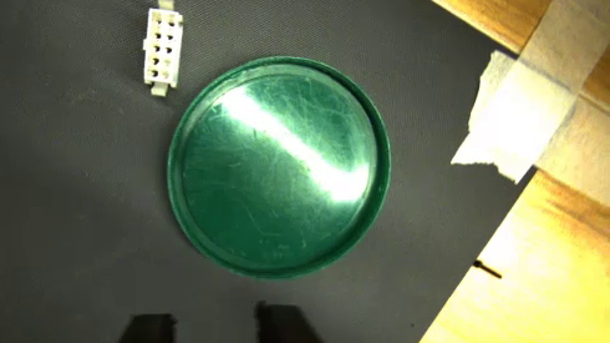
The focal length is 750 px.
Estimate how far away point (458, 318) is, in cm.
28.4
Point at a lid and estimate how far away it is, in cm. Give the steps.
Pixel: (279, 166)
Edges: (228, 268), (328, 66)
Span in the image = sqrt((328 - 228)**2 + (268 - 66)**2) = 225 px
Real span ~ 7.7 cm
Depth = focal length * real span / span in the image = 750 * 7.7 / 225 = 25.7 cm
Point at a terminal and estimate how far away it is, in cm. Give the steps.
Pixel: (162, 48)
Edges: (157, 96), (167, 1)
Span in the image = sqrt((167 - 157)**2 + (96 - 1)**2) = 96 px
Real span ~ 3.0 cm
Depth = focal length * real span / span in the image = 750 * 3.0 / 96 = 23.4 cm
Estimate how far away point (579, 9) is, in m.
0.257
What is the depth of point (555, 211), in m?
0.275
